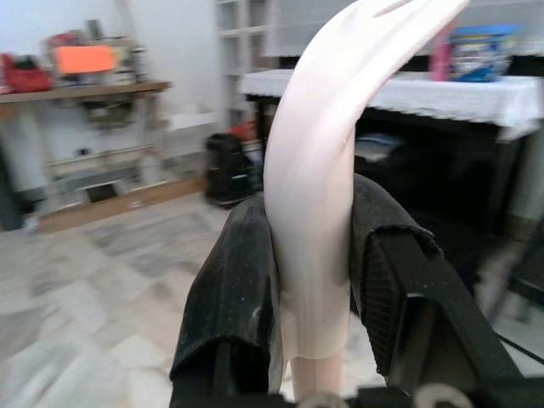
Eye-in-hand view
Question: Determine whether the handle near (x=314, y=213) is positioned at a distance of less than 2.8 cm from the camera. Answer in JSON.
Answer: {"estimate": false}

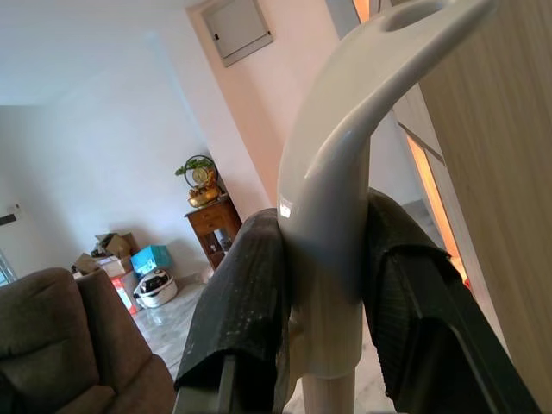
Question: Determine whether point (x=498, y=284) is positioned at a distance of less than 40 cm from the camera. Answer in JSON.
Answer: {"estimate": false}

